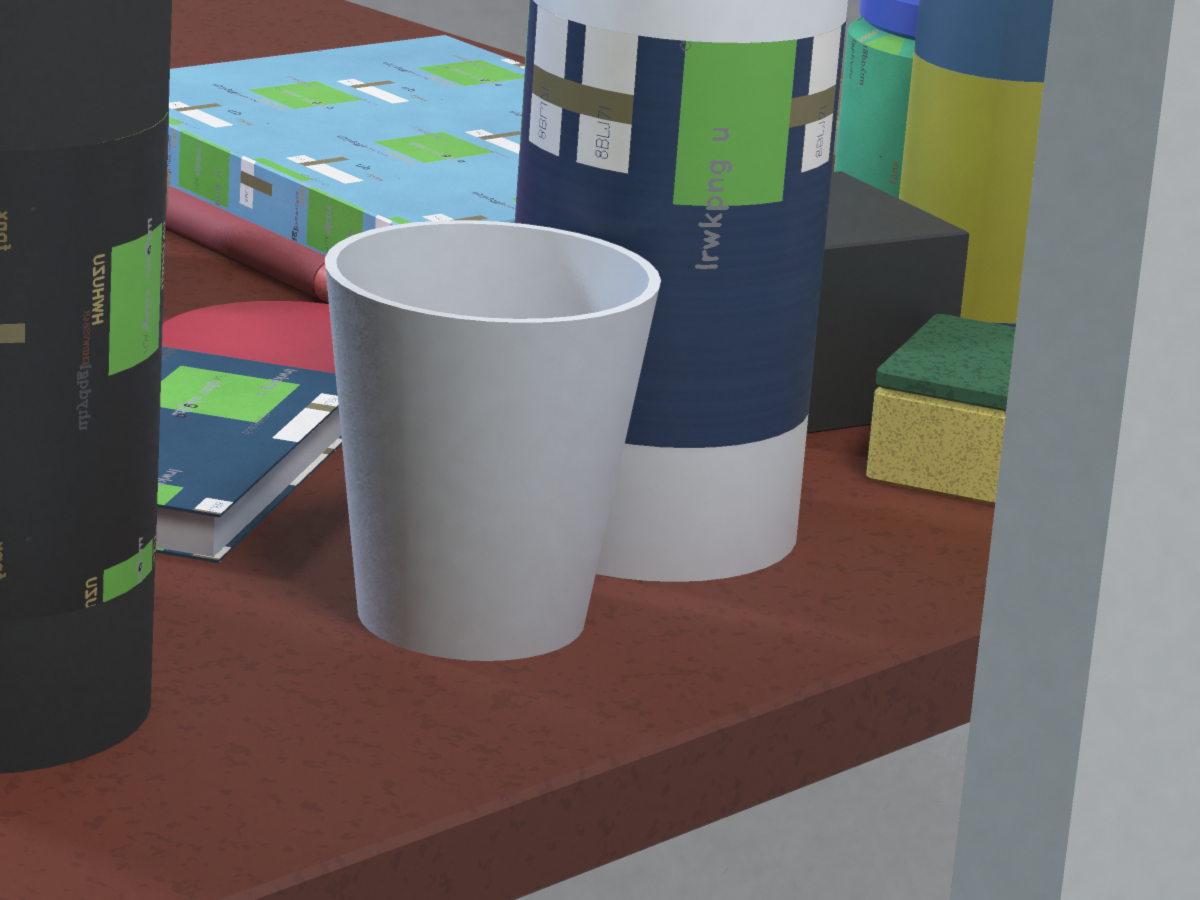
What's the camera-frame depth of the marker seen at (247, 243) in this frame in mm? 1250 mm.
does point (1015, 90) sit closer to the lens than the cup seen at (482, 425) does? No.
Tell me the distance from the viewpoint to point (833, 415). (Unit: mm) 1138 mm.
